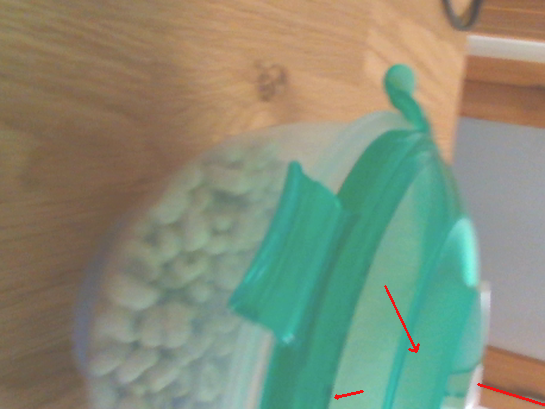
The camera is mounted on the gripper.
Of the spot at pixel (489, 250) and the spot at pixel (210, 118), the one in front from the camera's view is the spot at pixel (210, 118).
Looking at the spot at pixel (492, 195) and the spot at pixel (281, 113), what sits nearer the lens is the spot at pixel (281, 113).
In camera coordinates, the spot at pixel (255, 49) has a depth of 27.6cm.
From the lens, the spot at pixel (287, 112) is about 31.2cm away.
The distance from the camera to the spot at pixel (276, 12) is 28.6cm.
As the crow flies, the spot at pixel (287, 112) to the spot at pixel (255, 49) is 4.3cm.
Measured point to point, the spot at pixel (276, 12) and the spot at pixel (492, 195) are 147.0cm apart.
